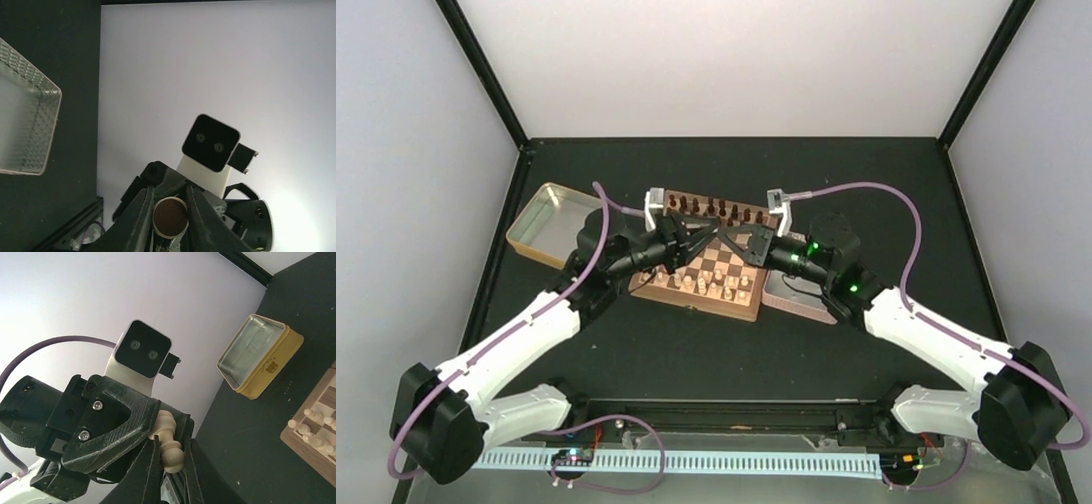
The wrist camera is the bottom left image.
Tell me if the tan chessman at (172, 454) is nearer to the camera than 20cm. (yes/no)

yes

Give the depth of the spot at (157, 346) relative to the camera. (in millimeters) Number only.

188

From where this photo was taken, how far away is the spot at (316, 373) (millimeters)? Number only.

377

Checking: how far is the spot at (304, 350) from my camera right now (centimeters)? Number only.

42.5

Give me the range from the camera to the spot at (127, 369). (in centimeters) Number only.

18.7

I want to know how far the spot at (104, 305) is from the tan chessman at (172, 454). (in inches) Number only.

25.6

